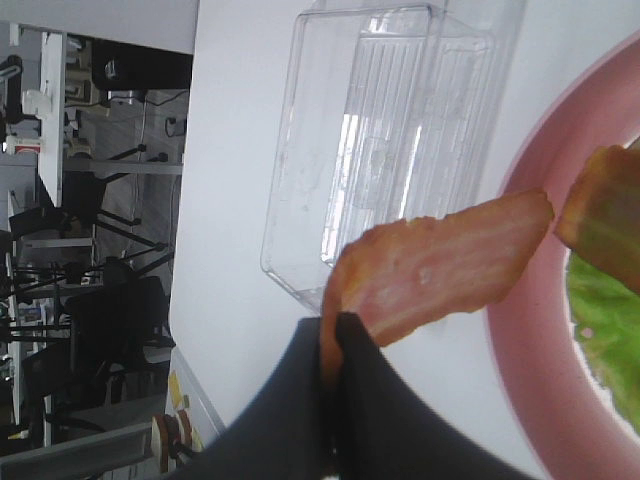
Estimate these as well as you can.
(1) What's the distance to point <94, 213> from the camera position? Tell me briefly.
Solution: Looking through the camera, point <94, 213> is about 8.4 feet away.
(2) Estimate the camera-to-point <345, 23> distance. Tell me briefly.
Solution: From the lens, point <345, 23> is about 1.1 feet away.
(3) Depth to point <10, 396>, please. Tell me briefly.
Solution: The range from the camera to point <10, 396> is 8.9 feet.
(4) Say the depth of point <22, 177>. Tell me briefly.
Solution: From the lens, point <22, 177> is about 12.7 feet away.
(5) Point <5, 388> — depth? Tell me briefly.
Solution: Point <5, 388> appears at a camera distance of 8.9 feet.
